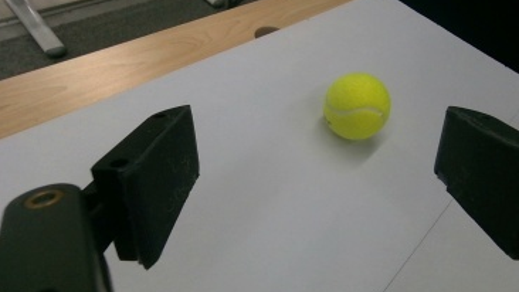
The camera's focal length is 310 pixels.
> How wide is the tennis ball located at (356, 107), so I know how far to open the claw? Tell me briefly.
Somewhere near 6.2 cm.
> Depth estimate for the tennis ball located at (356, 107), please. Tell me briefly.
27.8 cm from the camera.
